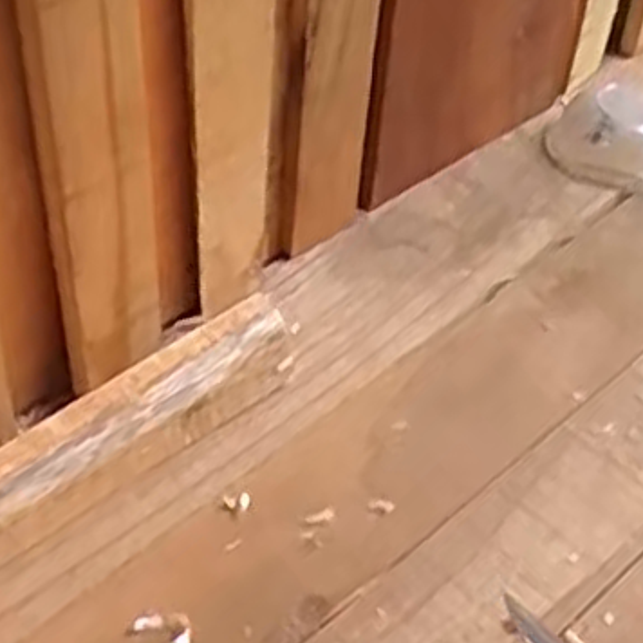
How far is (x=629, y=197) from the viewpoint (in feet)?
2.79

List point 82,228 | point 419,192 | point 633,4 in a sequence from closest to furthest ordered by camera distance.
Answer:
point 82,228, point 419,192, point 633,4

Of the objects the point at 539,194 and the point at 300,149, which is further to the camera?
the point at 539,194

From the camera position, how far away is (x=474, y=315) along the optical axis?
0.76 m

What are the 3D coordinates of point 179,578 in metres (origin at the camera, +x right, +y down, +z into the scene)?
(-0.075, 0.136, 0.612)

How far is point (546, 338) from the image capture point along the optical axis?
29.55 inches

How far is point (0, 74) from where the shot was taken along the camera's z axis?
0.52 meters

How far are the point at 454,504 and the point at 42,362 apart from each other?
0.24 meters

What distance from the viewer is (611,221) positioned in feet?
2.74

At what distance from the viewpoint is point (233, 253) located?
2.378 feet

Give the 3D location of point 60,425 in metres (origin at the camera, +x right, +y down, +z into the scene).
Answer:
(-0.138, 0.055, 0.613)

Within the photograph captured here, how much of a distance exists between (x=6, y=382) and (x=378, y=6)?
31.0cm

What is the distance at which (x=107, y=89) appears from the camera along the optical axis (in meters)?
0.56

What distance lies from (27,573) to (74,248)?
172mm

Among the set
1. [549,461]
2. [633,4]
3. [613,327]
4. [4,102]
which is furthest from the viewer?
[633,4]

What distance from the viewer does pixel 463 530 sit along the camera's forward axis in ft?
2.12

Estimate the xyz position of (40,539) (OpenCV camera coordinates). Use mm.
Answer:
(-150, 116, 613)

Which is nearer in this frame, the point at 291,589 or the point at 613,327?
the point at 291,589

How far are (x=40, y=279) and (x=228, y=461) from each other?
15.0 centimetres

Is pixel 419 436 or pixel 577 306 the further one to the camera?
pixel 577 306

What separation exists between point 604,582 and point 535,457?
85mm

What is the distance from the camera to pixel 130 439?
2.061 feet

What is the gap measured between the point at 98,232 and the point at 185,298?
0.400 ft
